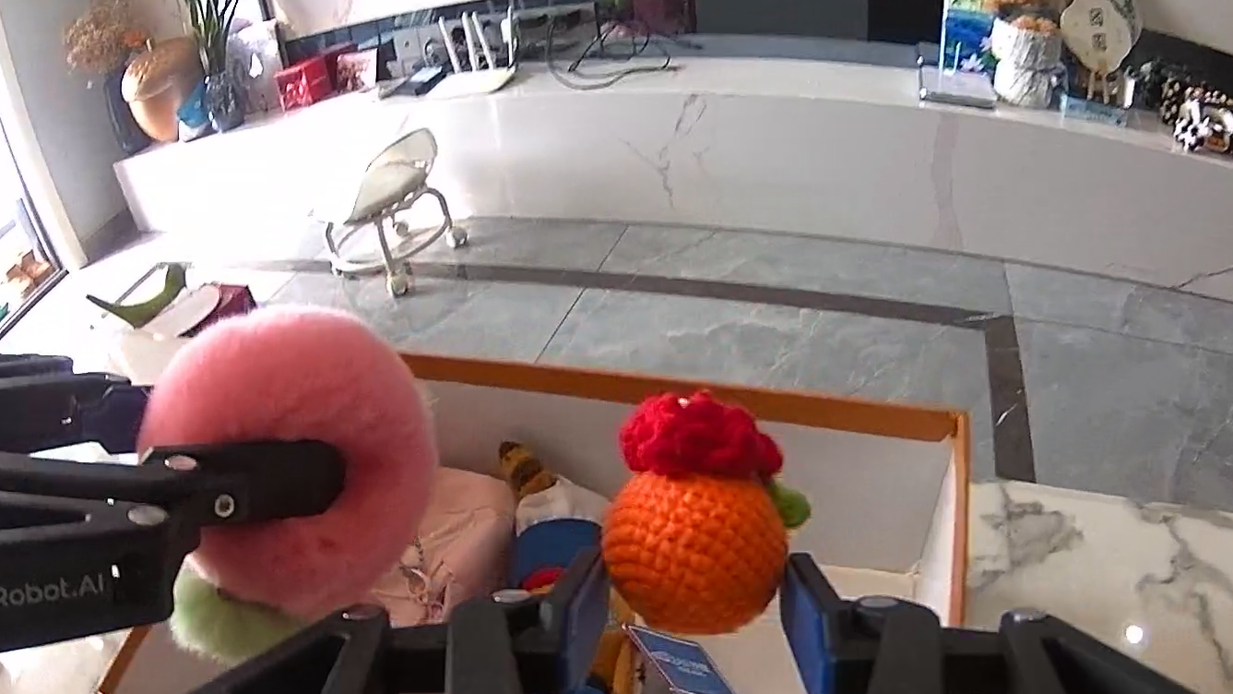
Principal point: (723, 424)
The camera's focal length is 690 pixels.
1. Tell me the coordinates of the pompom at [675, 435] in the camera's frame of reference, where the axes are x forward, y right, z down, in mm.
126, -4, 6
